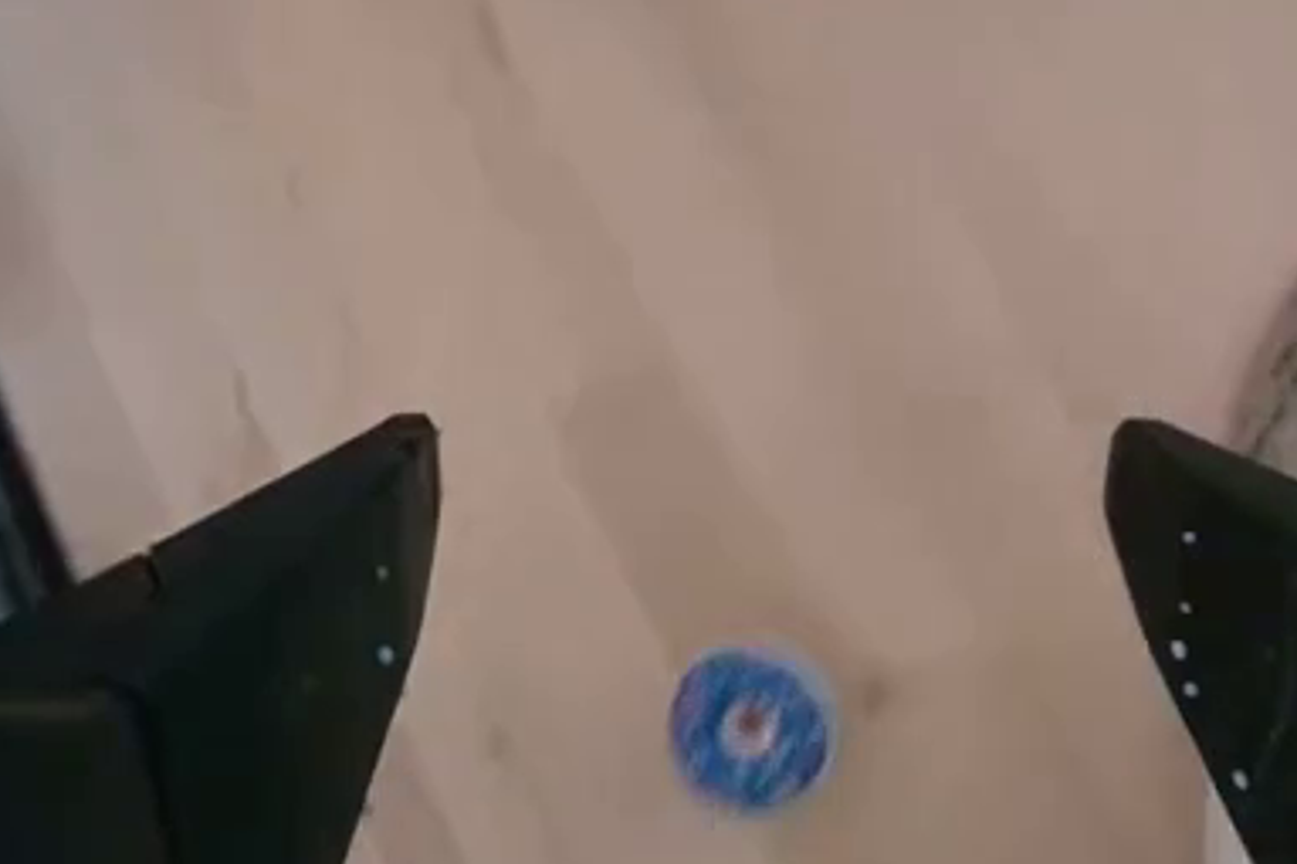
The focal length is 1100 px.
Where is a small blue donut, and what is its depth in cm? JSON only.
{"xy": [750, 703], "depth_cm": 31.8}
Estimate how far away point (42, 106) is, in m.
0.424
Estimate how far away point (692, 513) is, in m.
0.345
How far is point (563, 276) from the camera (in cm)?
36.4
